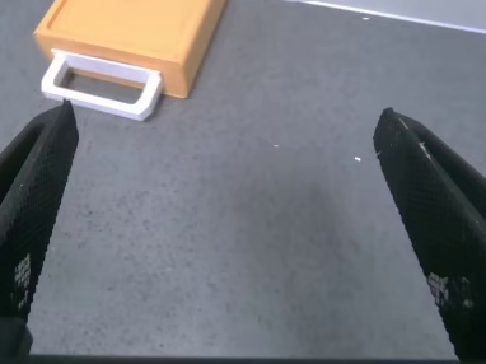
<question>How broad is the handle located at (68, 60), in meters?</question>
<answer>0.065 meters.</answer>
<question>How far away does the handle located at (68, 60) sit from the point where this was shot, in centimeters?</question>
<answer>52.7 centimeters.</answer>
